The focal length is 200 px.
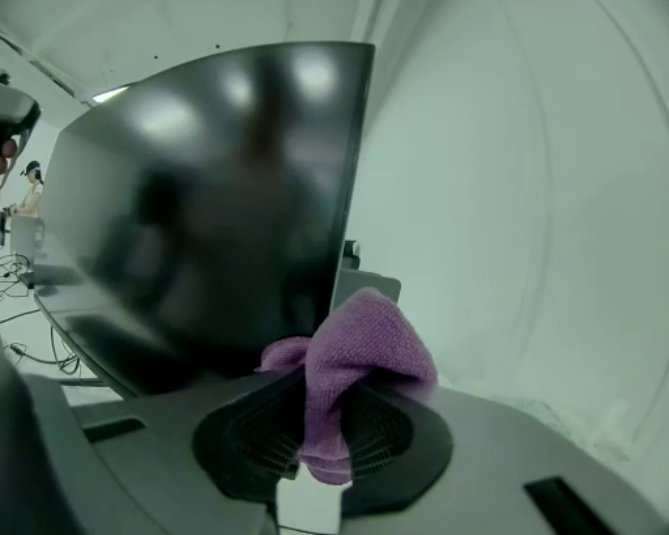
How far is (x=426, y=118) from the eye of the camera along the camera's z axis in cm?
94.3

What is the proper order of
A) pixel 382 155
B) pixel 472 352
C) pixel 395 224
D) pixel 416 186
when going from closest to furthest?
pixel 472 352 → pixel 416 186 → pixel 395 224 → pixel 382 155

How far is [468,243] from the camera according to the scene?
2.001ft

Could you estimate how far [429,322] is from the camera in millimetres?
744

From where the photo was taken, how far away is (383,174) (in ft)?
5.451

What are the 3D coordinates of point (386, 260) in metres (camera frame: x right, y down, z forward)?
(0.351, -0.045, 1.321)

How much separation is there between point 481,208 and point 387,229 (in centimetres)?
84.9

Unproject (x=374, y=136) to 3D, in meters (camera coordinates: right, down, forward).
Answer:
(0.497, -1.603, 2.156)

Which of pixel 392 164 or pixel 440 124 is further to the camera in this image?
pixel 392 164

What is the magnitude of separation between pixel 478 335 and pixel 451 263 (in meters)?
0.292

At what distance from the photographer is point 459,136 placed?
669 mm

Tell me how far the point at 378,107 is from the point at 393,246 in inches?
85.50

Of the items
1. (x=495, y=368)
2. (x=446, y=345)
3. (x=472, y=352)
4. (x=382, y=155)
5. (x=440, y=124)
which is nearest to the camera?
(x=495, y=368)

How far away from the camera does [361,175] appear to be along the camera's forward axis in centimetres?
257.0

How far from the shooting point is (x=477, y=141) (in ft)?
1.854

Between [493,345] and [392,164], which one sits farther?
[392,164]

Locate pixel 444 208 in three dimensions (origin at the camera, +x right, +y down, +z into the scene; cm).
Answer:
(46.7, -24.9, 76.1)

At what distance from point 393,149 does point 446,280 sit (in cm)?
126.6

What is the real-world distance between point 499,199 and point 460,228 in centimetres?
19.0

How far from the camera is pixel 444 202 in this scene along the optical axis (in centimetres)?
76.4

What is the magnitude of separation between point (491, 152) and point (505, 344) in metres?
0.587

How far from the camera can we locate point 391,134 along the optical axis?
155.7 centimetres

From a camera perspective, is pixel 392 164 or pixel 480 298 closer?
pixel 480 298
